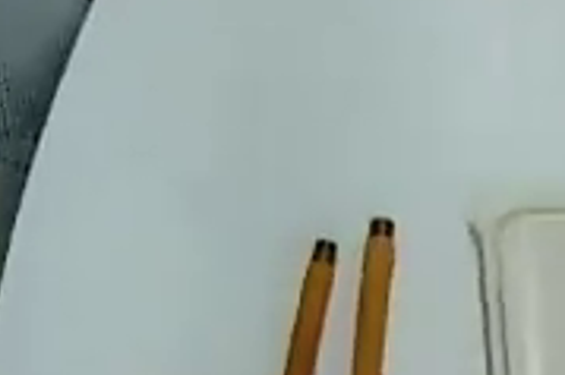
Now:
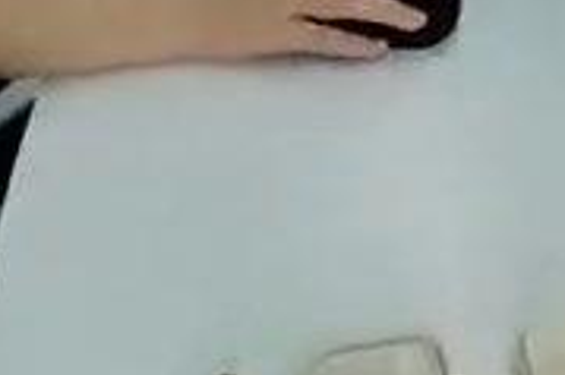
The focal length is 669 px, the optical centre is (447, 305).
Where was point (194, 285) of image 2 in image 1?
[339, 105]
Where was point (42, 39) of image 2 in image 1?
out of view
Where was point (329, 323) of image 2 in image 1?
[512, 173]
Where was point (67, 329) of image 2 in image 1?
[166, 140]
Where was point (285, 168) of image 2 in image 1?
out of view
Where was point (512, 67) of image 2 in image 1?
out of view
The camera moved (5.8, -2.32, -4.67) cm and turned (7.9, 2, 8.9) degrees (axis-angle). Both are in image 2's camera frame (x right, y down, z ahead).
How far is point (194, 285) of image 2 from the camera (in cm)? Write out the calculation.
Same point in image 1: (339, 105)
Lens distortion: too large to triangulate
Depth ≈ 28.3 cm
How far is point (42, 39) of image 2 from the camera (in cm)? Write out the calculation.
Same point in image 1: out of view, so can't triangulate
Depth ≈ 33.2 cm
